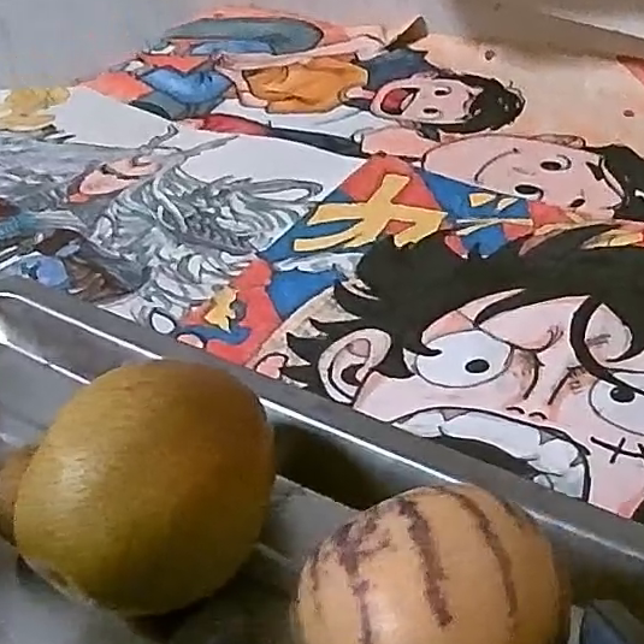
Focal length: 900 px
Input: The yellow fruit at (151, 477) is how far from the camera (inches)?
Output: Roughly 7.0 in.
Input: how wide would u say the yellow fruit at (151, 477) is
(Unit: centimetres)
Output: It's about 5.3 cm across.
